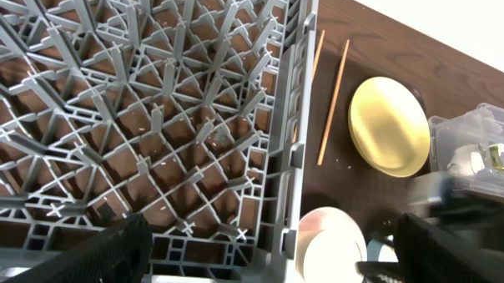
Q1. Under 24 inches from my fingertips to the grey dish rack @ (156, 70)? (Y/N)
A1. Y

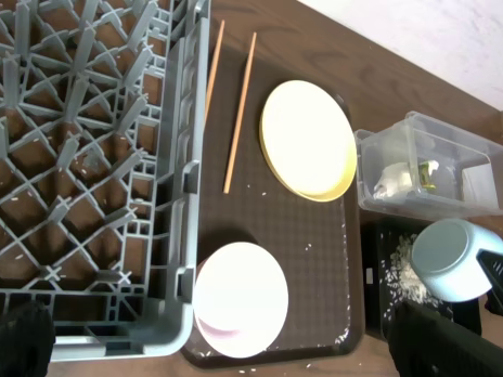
Q2. Under 20 inches from my fingertips to the grey dish rack @ (34, 150)? (Y/N)
A2. Y

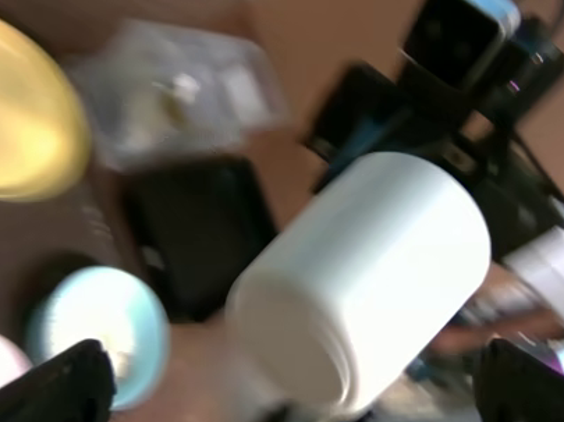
Q3. Under 6 inches from my fingertips to the light blue bowl @ (99, 286)? (Y/N)
A3. N

